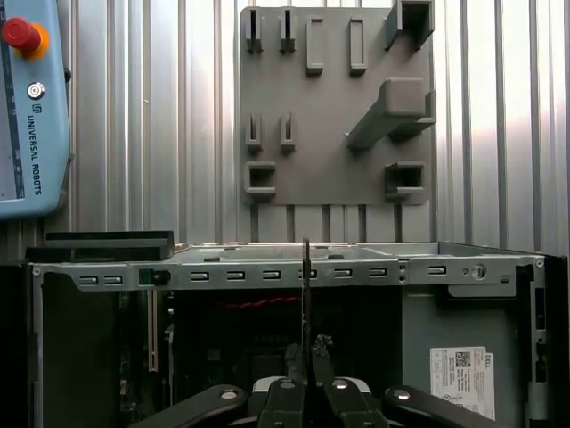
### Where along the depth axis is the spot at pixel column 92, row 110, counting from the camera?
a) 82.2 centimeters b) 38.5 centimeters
b

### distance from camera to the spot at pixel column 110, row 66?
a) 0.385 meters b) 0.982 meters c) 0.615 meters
a

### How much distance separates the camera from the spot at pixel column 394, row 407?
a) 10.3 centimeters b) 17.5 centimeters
a

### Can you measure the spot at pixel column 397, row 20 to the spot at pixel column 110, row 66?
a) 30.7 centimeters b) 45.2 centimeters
a

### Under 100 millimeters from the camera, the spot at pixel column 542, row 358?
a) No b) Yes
a

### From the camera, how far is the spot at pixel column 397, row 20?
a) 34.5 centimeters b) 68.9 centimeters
a

